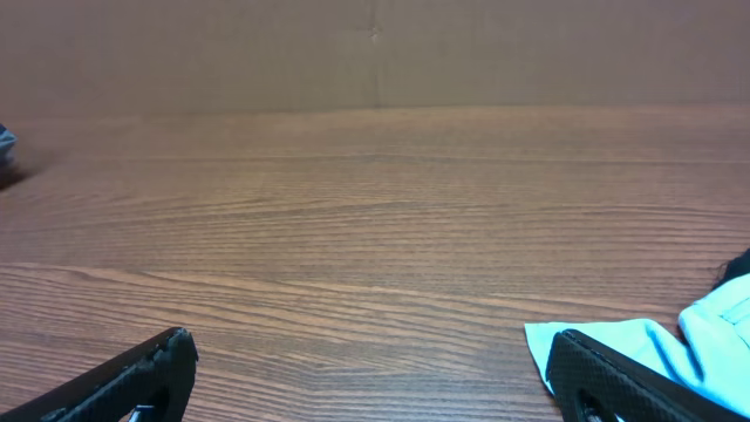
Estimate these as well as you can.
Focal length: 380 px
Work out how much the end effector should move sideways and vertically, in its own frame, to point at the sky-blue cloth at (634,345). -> Right: 17.4 cm; down: 11.5 cm.
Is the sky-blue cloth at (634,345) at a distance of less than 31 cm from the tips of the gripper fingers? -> Yes.
